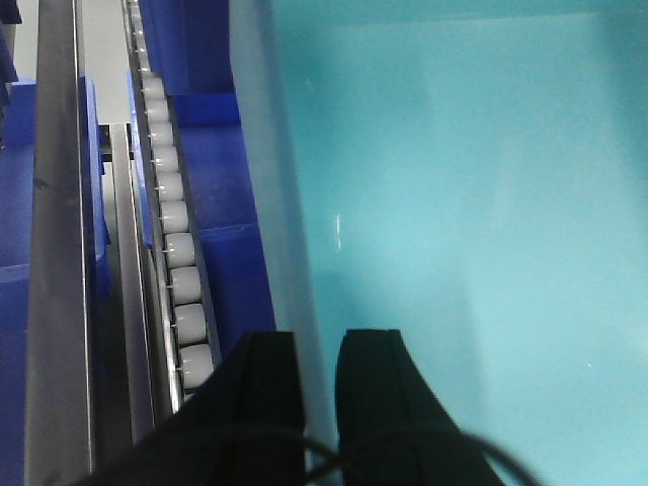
- Camera distance of the pale bin @ column 455, row 203? (in cm)
- 21.1 centimeters
- Give the depth of the point at column 320, row 78 relative to the camera. (in cm)
- 21.8 centimeters
- How far from the camera would you say the point at column 629, row 240 is? (in cm)
- 21.5 centimeters
- depth of the point at column 550, row 285
(in cm)
- 20.8 centimeters
- Find the depth of the point at column 101, row 401. (in cm)
- 32.7 centimeters
- Estimate the depth separation of the point at column 216, row 345 relative to the point at column 284, row 29. (in cm)
- 18.2 centimeters
